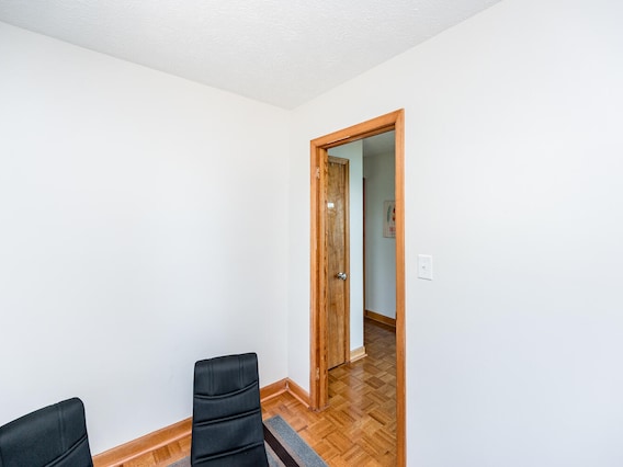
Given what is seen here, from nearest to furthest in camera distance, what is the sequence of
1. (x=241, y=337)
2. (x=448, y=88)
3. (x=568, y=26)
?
1. (x=568, y=26)
2. (x=448, y=88)
3. (x=241, y=337)

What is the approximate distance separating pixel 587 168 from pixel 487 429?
1.22m

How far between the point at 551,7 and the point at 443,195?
0.85 metres

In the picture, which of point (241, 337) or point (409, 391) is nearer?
point (409, 391)

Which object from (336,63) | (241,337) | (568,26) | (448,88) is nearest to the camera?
(568,26)

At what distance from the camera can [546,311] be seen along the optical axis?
3.84ft

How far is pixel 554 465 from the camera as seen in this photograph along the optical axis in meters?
1.15

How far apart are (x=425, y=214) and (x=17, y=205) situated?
2.21 metres

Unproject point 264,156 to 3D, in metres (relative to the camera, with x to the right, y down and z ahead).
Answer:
(-0.41, -0.68, 2.46)

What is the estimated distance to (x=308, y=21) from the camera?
1.42 metres

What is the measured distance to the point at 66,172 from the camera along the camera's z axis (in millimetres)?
1606

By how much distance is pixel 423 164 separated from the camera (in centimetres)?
158

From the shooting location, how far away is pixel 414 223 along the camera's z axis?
1.62m

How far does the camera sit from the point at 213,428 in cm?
166

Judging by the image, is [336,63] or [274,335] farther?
[274,335]

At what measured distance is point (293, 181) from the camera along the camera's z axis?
2566 mm

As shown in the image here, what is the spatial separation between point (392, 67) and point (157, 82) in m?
1.57

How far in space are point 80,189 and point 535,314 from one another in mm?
2443

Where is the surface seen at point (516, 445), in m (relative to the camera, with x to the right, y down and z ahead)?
(0.90, 0.93, 1.24)

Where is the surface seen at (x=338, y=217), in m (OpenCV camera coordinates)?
(0.29, -0.17, 3.06)

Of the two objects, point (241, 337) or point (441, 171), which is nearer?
point (441, 171)

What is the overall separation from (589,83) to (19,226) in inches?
106

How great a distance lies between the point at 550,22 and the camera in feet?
3.80
